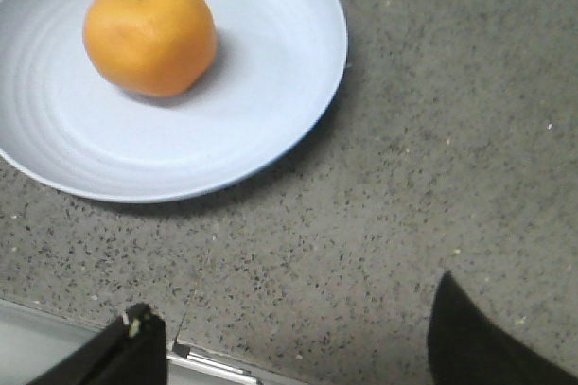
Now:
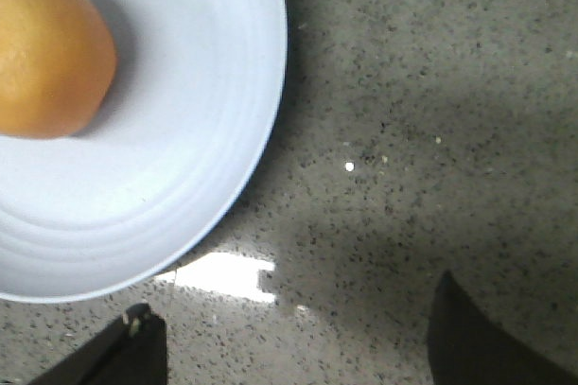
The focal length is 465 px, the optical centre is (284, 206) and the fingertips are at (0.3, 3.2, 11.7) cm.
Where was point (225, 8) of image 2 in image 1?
[296, 42]
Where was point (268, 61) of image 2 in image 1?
[326, 72]
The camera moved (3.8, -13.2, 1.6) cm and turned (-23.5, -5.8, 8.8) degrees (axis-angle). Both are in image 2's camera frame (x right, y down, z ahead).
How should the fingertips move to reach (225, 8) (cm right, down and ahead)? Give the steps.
In image 1: (296, 42)
Lens distortion: small
Corrected for the turn = (296, 42) rotated by (23.5, 5.8, -8.8) degrees = (304, -232)
Shift in y = -232 - 8 = -240 px
Pixels from centre = -232 - 206 = -438 px
Depth = (focal length * move down - pixels from centre * move ahead) / shift = (465 * (-13.2) - (-438) * 1.6) / (-240) = (-6138 - (-700.8)) / (-240) = -5437.2 / (-240) = 22.7 cm
Right of the camera = (x - centre x) * depth / focal length = (225 - 284) * 22.7 / 465 = -2.9 cm
Down from the camera = (y - centre y) * depth / focal length = (8 - 206) * 22.7 / 465 = -9.7 cm
Offset = (right, down, depth) - fingertips = (-2.9, -9.7, 22.7) - (0.3, 3.2, 11.7) = (-3.2, -12.9, 11.0) cm
Would closing now pinch that exact spot? no
